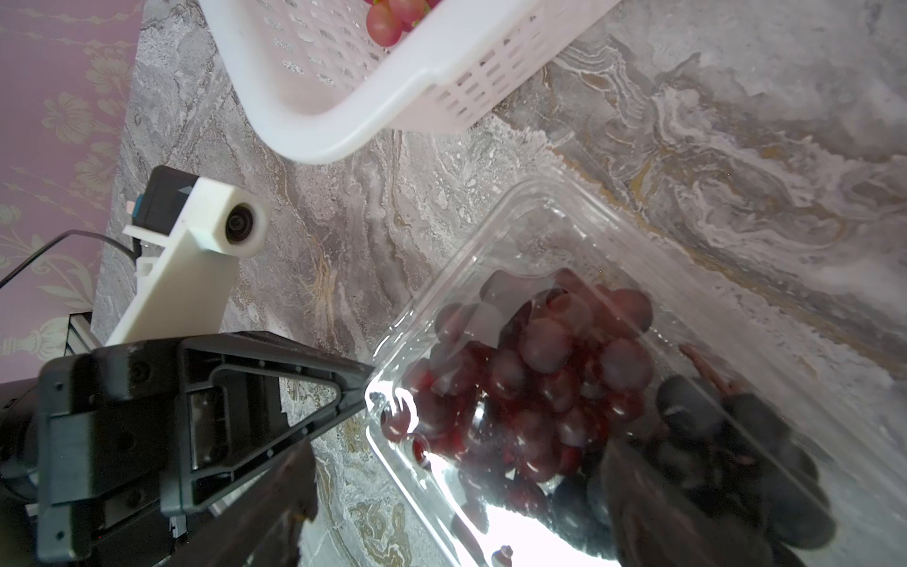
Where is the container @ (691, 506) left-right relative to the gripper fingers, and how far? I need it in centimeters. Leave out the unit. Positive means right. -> 5.3
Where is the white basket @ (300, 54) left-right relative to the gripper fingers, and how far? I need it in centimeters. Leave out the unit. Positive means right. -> -6.2
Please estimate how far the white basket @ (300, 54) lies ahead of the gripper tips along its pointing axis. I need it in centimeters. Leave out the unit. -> 8.8
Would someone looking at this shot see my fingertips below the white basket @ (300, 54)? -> yes
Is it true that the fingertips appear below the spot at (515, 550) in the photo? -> no
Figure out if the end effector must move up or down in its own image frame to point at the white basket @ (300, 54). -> up
